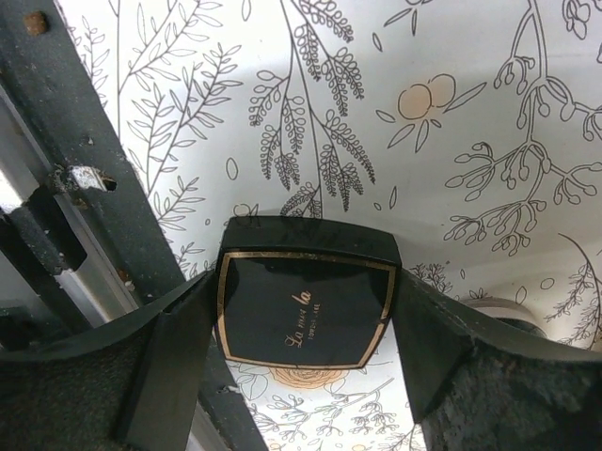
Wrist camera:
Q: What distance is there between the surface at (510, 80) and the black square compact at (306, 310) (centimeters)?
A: Approx. 9.9 centimeters
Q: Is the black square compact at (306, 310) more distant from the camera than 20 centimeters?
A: No
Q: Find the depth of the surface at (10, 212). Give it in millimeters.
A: Approx. 133 millimeters
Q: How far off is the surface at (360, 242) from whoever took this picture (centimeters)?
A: Approx. 12.9 centimeters
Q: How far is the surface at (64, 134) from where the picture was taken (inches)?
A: Approx. 5.3 inches
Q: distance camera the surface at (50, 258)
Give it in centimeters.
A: Approx. 14.5 centimeters
